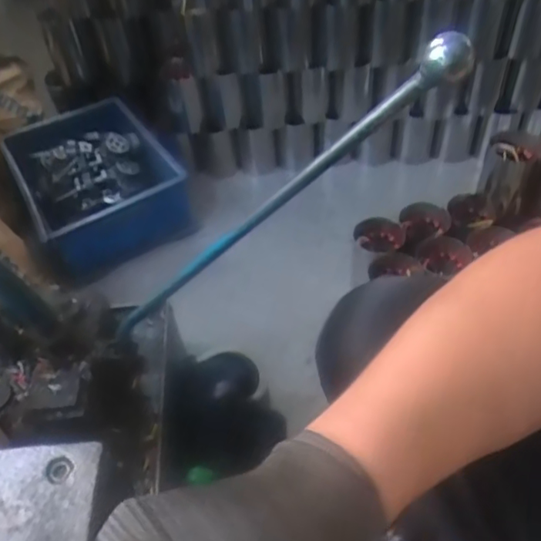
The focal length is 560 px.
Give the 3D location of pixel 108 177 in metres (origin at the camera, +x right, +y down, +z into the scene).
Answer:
(-0.341, -0.195, 1.175)

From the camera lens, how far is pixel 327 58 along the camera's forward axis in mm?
1033

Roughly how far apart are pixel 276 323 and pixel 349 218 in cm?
45.8

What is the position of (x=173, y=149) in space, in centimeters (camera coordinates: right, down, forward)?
(-21.3, -26.6, 122.4)

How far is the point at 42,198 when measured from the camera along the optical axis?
1.13 meters

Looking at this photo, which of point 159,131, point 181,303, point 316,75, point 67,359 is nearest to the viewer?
point 67,359

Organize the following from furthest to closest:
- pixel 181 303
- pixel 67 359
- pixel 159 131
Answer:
pixel 159 131
pixel 181 303
pixel 67 359

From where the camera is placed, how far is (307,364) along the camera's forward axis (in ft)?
3.26

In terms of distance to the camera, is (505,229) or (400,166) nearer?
(505,229)

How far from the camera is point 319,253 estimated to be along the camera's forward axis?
108.4 cm

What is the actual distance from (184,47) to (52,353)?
0.76 meters

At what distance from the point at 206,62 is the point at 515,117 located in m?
0.65

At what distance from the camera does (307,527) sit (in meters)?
0.23

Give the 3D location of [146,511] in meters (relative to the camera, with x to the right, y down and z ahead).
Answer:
(-0.047, 0.092, 0.213)

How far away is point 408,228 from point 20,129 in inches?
32.70

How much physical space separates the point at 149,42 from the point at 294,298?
0.63 meters

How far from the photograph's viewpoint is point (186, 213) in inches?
46.11

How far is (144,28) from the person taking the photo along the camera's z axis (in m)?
1.17

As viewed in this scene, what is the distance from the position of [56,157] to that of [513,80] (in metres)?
0.97

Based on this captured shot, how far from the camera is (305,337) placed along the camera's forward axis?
102.5 cm

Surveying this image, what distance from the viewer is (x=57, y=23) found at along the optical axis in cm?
120.9

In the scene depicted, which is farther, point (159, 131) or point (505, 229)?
point (159, 131)

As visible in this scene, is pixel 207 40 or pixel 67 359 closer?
pixel 67 359
